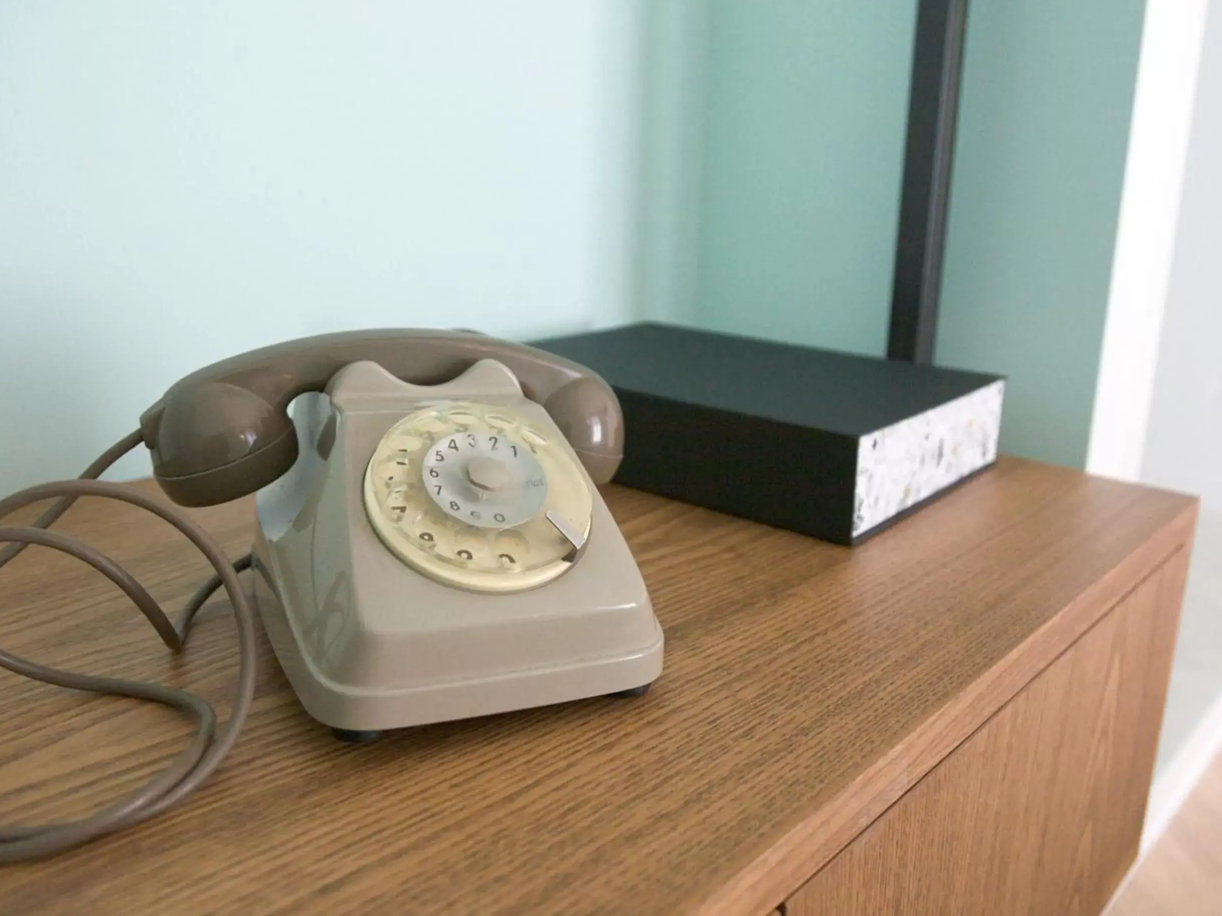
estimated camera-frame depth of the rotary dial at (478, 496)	63.1 centimeters
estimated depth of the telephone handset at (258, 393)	64.8 centimeters
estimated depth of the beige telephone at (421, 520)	62.0 centimeters
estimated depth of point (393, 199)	96.1 centimeters
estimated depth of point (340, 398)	66.0 centimeters
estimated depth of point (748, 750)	59.0 centimeters
